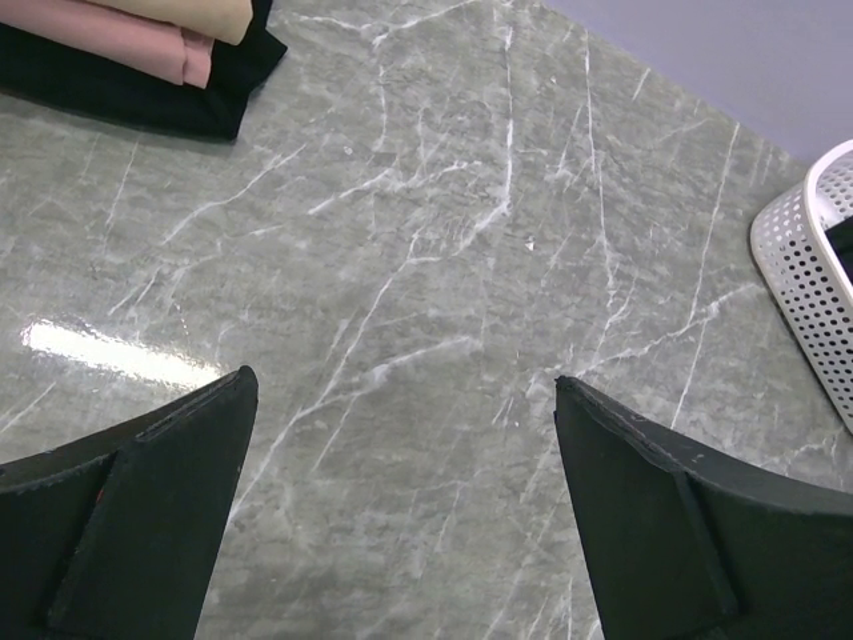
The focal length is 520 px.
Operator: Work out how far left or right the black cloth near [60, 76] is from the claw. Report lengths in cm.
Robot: left: 21.5 centimeters
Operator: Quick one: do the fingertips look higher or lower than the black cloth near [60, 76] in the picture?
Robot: lower
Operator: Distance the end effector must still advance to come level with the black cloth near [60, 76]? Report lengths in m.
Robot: 0.226 meters
